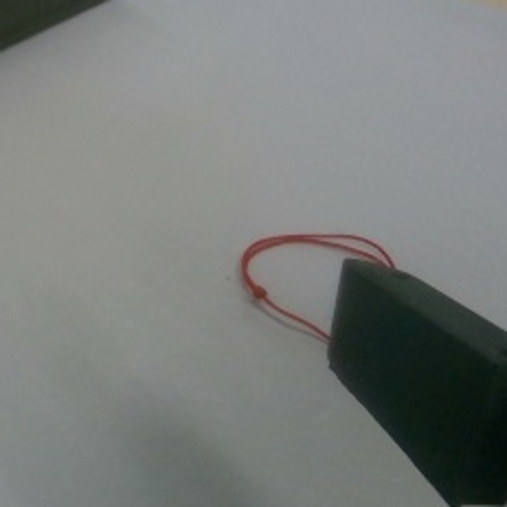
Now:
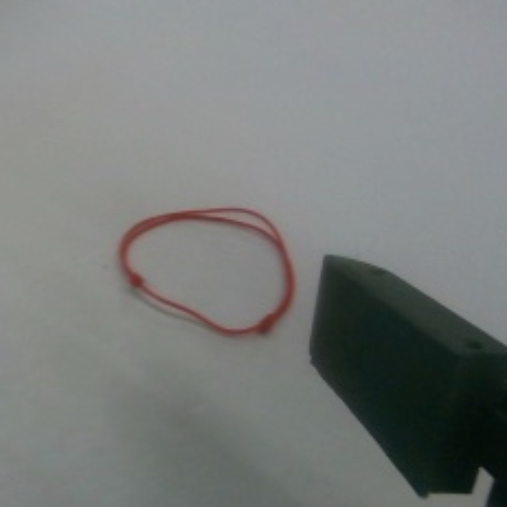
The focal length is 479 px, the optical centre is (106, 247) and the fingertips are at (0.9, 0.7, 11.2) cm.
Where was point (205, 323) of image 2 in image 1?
[323, 337]
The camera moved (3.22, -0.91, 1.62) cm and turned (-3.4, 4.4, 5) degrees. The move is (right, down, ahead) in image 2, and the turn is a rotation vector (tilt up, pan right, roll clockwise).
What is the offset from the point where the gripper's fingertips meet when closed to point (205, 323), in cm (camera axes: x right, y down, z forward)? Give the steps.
In image 1: (323, 337)
Lens distortion: small
Without the rotation = (323, 337) rotated by (3.4, -4.4, -5) degrees = (284, 289)
Disparity in x = 284 - 205 = 79 px
Pixels from centre = 284 - 106 = 178 px
Depth = (focal length * move right - pixels from centre * move ahead) / disparity = (479 * 3.22 - 178 * 1.62) / 79 = (1542.38 - 288.36) / 79 = 1254.02 / 79 = 15.9 cm
Right of the camera = (x - centre x) * depth / focal length = (205 - 106) * 15.9 / 479 = 3.3 cm
Down from the camera = (y - centre y) * depth / focal length = (323 - 247) * 15.9 / 479 = 2.5 cm
From the fingertips = (right, down, depth) - fingertips = (3.3, 2.5, 15.9) - (0.9, 0.7, 11.2) = (2.4, 1.8, 4.7) cm
Between the fingers? no
